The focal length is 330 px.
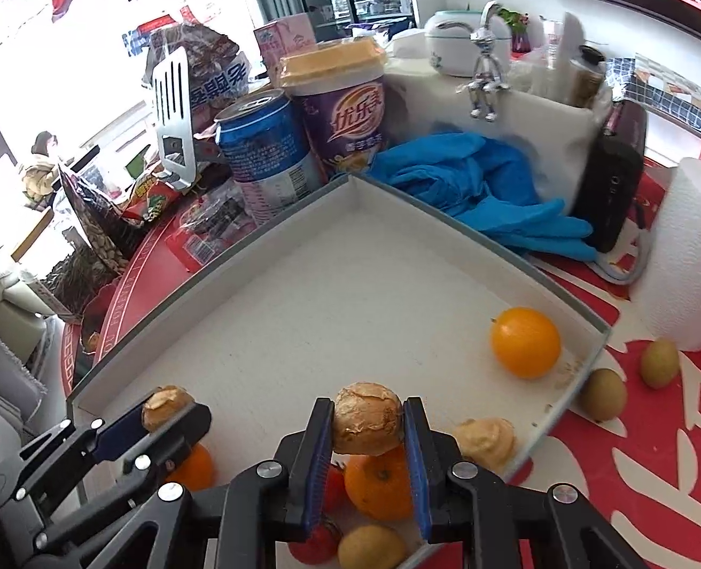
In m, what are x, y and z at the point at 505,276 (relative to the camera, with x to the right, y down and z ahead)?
(0.082, -0.006, 0.162)

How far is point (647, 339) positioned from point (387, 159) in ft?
0.697

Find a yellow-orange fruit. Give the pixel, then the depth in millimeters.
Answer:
(526, 341), 127 millimeters

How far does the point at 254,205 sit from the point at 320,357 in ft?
0.421

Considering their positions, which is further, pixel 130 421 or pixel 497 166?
pixel 497 166

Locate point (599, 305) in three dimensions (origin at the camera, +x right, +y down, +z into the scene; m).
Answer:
(0.150, 0.008, 0.158)

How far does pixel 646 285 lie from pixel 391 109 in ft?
0.731

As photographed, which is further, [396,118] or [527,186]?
[396,118]

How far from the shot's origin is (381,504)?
9.8cm

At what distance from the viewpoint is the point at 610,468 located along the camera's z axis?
0.099 meters

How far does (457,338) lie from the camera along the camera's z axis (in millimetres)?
162

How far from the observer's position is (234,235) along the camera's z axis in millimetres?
271

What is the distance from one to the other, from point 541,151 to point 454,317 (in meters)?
0.125

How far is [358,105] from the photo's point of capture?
0.678 ft

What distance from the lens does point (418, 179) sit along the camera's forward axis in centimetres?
20.6

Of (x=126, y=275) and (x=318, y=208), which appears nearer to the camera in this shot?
(x=318, y=208)

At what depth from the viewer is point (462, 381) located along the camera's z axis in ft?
0.481

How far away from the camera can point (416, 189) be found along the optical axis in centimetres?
21.3

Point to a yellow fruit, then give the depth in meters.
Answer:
[371, 551], 0.088 meters

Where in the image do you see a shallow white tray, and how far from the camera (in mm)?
(239, 257), 216 mm
